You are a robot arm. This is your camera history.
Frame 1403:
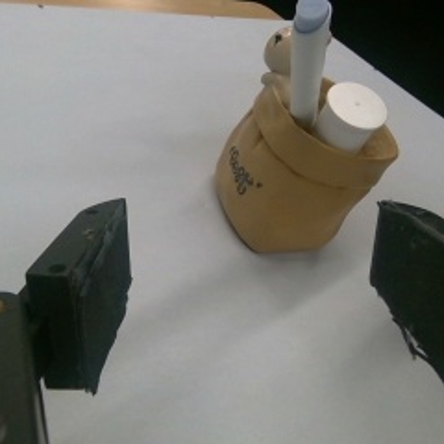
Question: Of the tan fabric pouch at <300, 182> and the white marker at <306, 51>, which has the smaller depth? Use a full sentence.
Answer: In the comparison between the tan fabric pouch at <300, 182> and the white marker at <306, 51>, the closer to the camera is the white marker.

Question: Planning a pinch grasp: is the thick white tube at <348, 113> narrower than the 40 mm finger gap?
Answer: Yep.

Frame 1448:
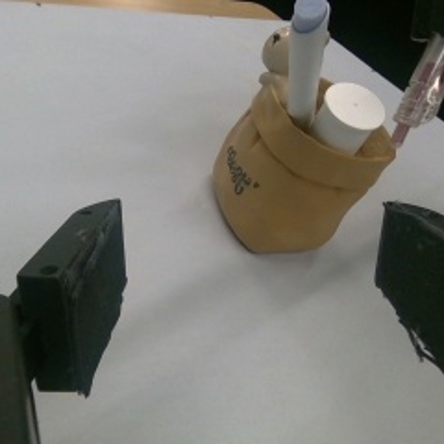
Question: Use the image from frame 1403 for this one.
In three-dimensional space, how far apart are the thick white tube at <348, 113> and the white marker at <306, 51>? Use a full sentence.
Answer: The distance from the thick white tube at <348, 113> to the white marker at <306, 51> is 36 mm.

